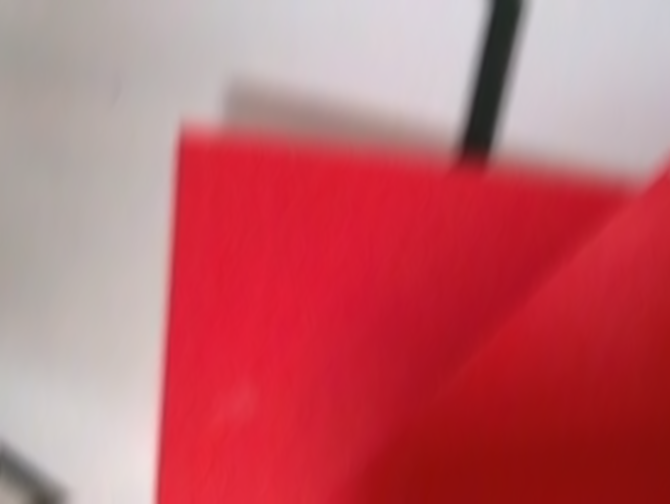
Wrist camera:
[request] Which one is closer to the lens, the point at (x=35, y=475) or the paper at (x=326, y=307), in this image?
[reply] the paper at (x=326, y=307)
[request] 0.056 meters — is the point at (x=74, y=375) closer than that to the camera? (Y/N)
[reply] N
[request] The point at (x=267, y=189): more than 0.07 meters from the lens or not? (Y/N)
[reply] Y
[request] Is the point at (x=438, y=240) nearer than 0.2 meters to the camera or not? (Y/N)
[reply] Y
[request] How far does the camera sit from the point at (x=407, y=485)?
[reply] 0.085 meters
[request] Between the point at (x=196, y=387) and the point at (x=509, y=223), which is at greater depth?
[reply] the point at (x=196, y=387)
